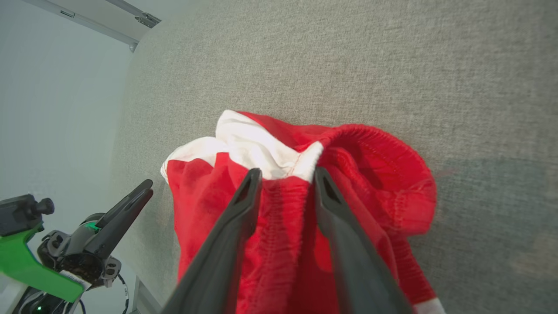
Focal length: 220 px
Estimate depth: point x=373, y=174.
Somewhere near 12.2 cm.

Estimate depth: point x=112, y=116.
Somewhere near 72.3 cm.

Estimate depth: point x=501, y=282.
Somewhere near 9.5 cm.

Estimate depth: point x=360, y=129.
Somewhere near 11.6 cm.

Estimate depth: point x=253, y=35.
Somewhere near 21.4 cm.

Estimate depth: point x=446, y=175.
Somewhere near 11.2 cm.

